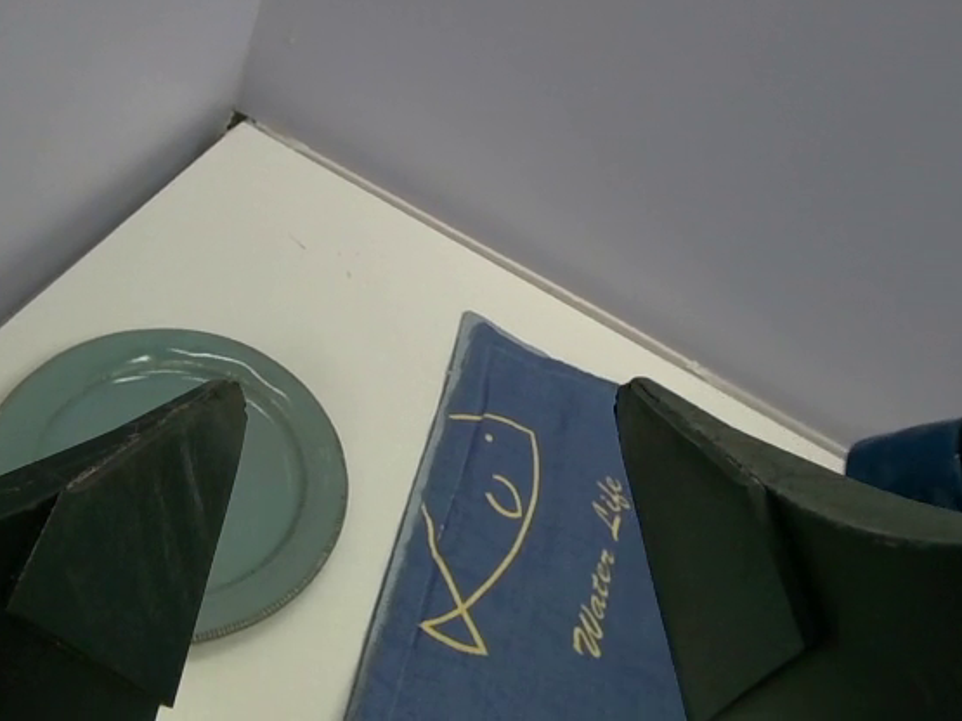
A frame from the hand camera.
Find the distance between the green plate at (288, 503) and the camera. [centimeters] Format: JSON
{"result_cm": 45.4}
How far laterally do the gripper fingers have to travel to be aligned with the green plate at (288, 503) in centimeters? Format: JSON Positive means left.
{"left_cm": 10.7}
